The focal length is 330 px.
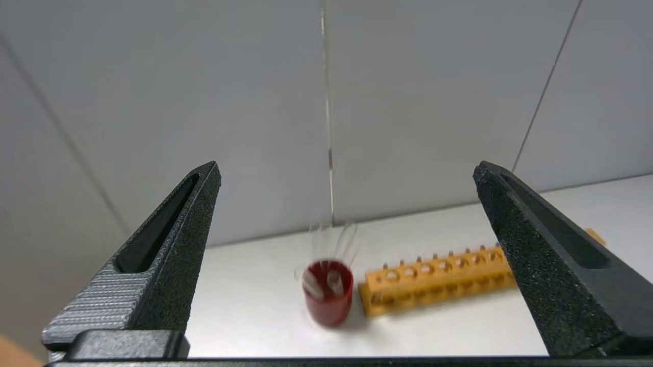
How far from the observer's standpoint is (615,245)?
25.42 inches

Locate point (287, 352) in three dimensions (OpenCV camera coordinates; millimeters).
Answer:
(-57, 278, 530)

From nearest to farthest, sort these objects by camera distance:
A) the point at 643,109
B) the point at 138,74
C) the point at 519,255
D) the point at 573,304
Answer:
the point at 573,304
the point at 519,255
the point at 138,74
the point at 643,109

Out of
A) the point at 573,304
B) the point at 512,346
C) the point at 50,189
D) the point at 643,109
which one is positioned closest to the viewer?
the point at 573,304

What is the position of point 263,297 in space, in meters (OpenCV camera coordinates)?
(-0.111, 0.216, 0.608)

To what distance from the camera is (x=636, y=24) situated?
20.64 inches

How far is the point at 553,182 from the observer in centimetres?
74.4

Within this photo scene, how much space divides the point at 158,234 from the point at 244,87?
45.0cm

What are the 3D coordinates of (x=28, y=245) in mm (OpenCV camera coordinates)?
(-575, 126, 636)

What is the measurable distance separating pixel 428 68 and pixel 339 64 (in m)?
0.15

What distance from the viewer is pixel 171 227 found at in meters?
0.09

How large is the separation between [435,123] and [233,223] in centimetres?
44.1

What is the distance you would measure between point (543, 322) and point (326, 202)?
60.0 centimetres

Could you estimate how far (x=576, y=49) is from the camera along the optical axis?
1.759ft

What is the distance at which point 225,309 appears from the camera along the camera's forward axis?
0.60m

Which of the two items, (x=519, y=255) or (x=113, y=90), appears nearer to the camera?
(x=519, y=255)

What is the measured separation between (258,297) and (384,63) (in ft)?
1.52

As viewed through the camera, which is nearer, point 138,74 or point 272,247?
point 138,74

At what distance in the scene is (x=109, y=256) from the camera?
68.7cm

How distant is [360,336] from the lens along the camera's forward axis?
21.25 inches

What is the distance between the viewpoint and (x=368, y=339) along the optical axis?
1.754 feet

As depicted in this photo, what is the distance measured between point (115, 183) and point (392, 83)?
1.664ft

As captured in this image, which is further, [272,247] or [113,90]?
[272,247]
